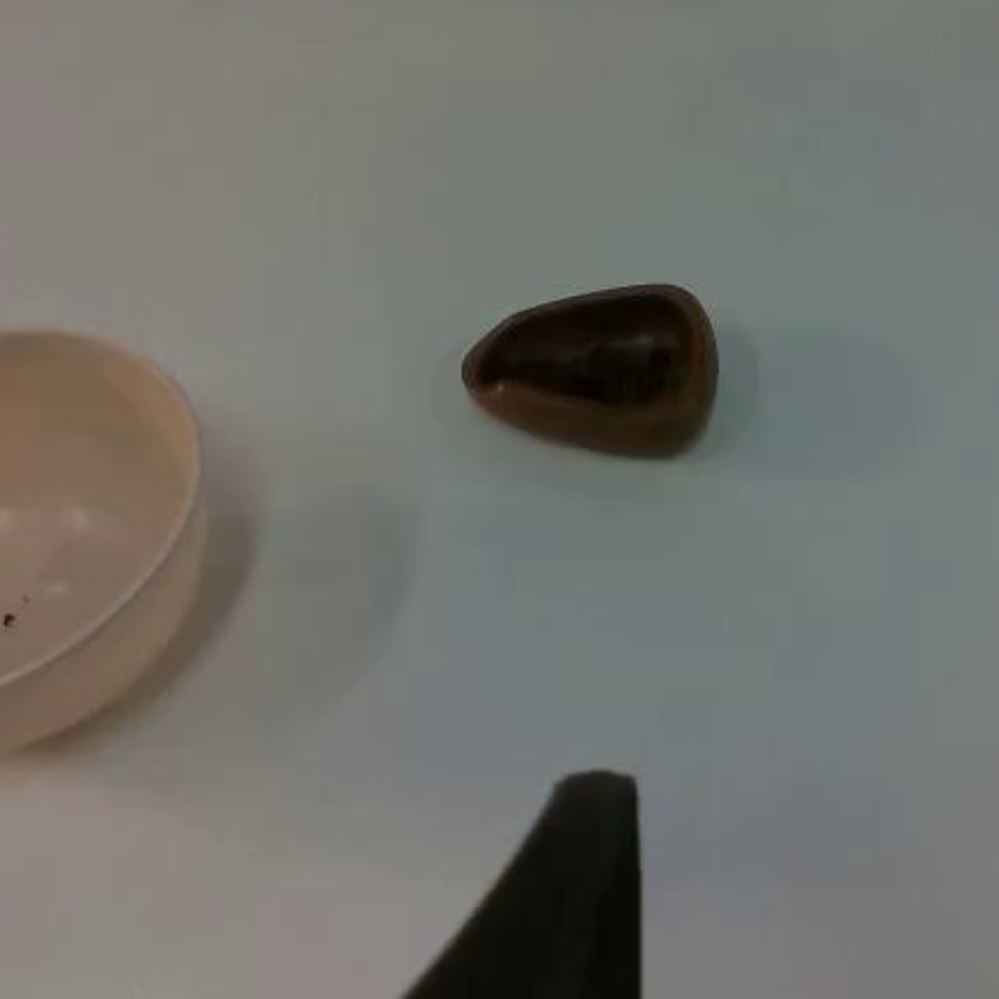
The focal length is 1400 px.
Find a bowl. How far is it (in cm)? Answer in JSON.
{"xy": [58, 529], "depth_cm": 49.5}
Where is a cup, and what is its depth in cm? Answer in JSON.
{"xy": [598, 370], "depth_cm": 52.4}
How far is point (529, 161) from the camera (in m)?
0.625
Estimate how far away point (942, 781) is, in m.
0.423
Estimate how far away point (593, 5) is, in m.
0.705
